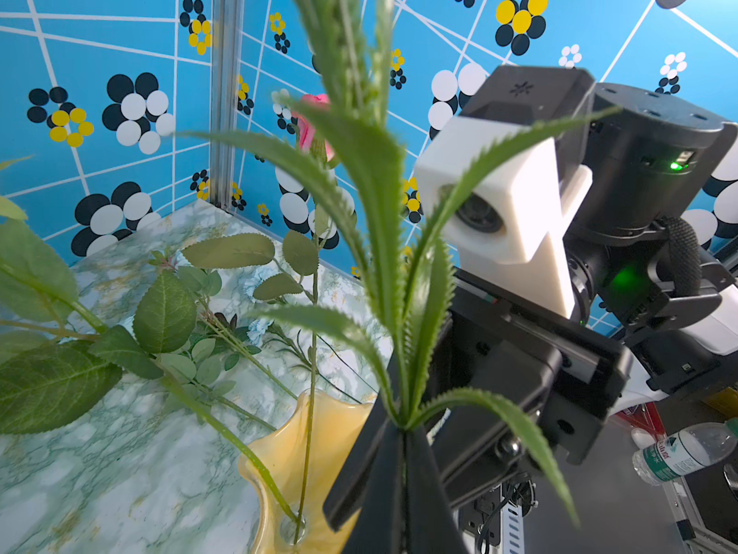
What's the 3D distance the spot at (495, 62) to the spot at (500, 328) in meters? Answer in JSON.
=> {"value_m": 0.537}
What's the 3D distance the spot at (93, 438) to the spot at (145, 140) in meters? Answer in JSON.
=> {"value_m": 0.449}
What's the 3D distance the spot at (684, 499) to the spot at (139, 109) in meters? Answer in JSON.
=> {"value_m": 1.307}
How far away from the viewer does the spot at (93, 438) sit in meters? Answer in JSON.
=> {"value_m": 0.445}
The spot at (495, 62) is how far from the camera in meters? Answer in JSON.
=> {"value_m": 0.491}
